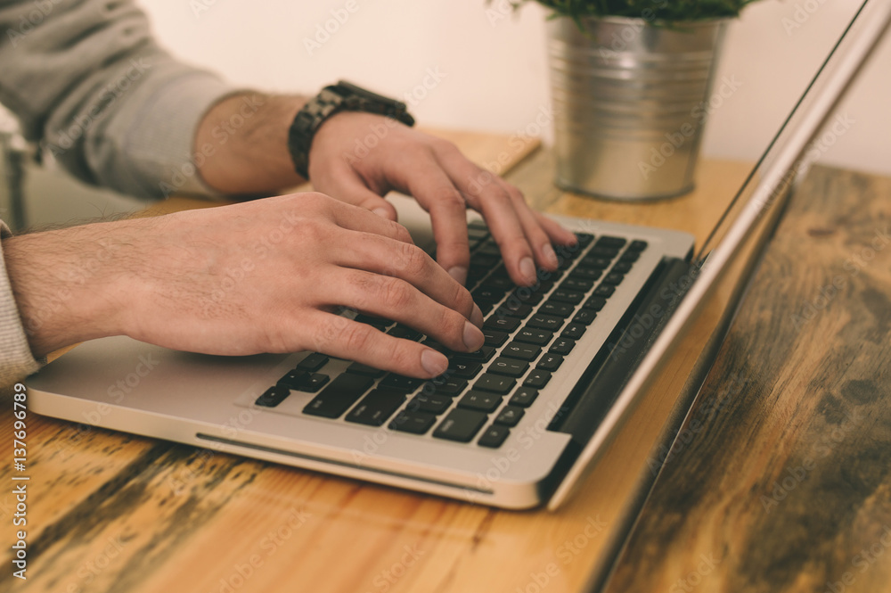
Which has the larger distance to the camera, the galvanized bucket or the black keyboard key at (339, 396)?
The galvanized bucket
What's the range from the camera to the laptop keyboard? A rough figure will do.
About 50 centimeters
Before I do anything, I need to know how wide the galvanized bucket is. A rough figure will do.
About 13 centimeters
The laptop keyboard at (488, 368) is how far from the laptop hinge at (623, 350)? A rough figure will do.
About 8 centimeters
